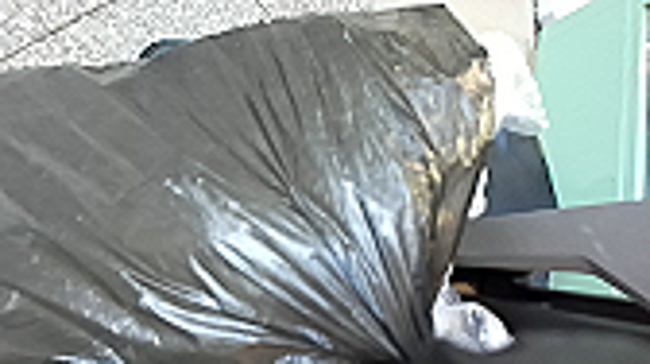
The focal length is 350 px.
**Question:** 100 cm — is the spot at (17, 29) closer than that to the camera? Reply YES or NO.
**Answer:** YES

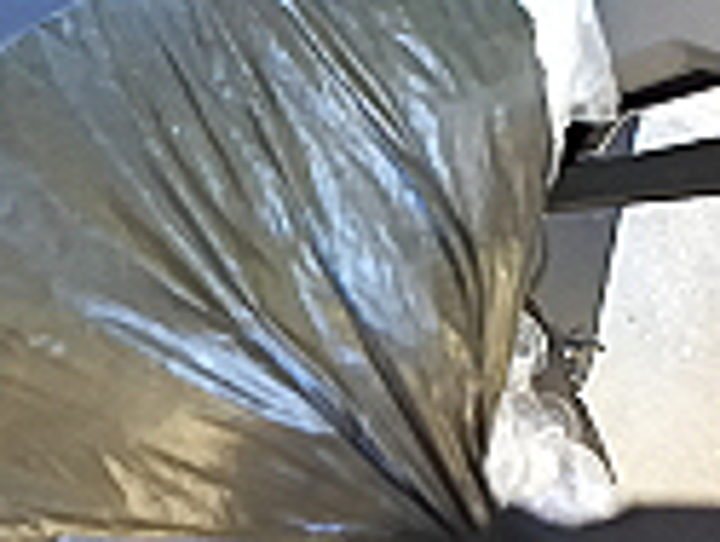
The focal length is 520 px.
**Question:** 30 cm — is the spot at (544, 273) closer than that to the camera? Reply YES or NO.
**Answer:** NO

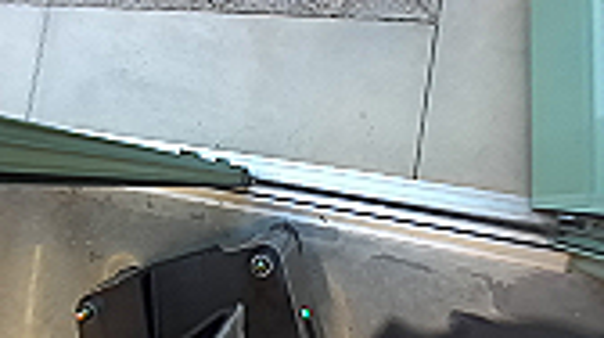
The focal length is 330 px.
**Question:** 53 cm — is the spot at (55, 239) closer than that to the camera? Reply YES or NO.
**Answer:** NO

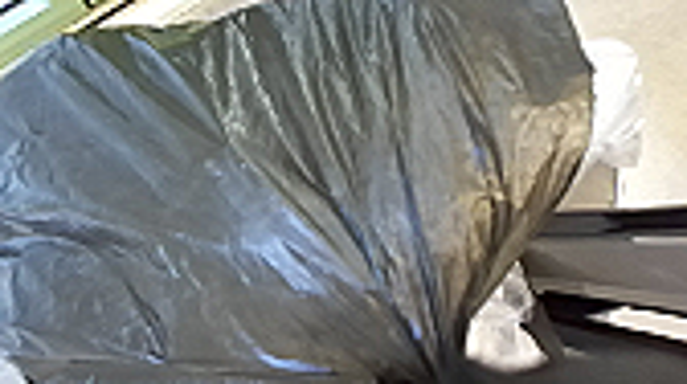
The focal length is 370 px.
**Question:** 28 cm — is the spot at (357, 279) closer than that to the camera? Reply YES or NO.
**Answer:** YES

